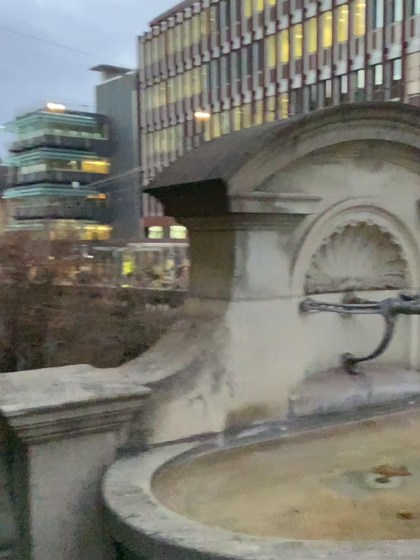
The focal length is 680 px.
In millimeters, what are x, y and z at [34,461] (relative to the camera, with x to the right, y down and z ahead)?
(-618, 640, 2427)

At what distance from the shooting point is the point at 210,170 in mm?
2756

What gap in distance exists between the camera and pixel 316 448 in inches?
125

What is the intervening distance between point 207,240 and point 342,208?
705 mm

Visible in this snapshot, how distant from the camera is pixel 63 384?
2.52 m

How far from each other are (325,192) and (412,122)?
546 mm

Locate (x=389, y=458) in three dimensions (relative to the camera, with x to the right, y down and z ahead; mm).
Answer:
(931, 923, 3465)

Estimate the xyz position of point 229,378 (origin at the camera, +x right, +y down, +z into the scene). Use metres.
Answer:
(0.08, 0.42, 2.88)

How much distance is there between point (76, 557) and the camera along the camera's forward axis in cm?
252

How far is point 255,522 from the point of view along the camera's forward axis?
2.96m

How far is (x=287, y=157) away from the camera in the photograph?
2962 mm

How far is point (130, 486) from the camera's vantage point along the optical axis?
2194 millimetres

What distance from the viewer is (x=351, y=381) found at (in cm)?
331

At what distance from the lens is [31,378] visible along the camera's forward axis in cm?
257

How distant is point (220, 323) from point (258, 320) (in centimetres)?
20

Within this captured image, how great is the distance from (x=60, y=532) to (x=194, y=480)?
587mm
